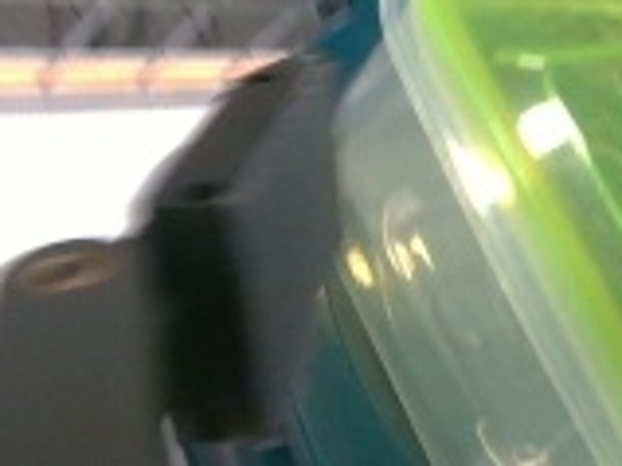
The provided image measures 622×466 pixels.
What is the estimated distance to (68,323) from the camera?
0.241 ft

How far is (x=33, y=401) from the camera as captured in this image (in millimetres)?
66

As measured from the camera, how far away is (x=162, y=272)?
0.271 feet

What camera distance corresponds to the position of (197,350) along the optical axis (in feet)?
0.282

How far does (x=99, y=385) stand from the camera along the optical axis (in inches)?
2.60

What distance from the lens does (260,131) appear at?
0.093m

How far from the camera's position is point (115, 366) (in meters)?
0.068

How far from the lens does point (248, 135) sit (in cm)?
9.3
